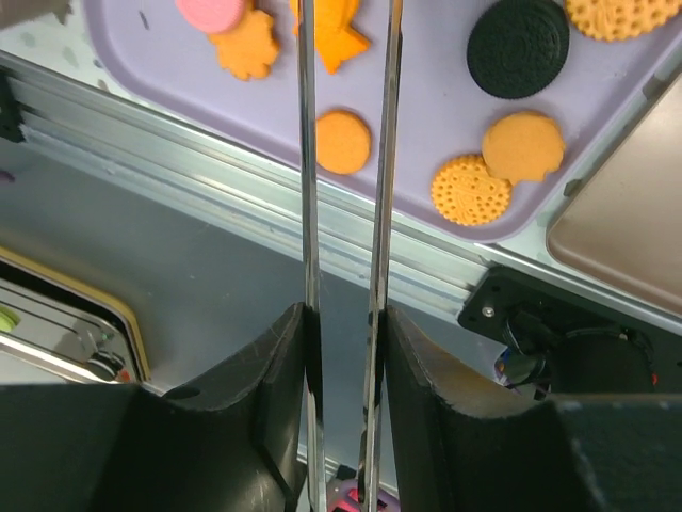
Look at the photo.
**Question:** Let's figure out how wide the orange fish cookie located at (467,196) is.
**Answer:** About 48 millimeters

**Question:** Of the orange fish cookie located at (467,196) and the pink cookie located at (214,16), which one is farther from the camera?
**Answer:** The orange fish cookie

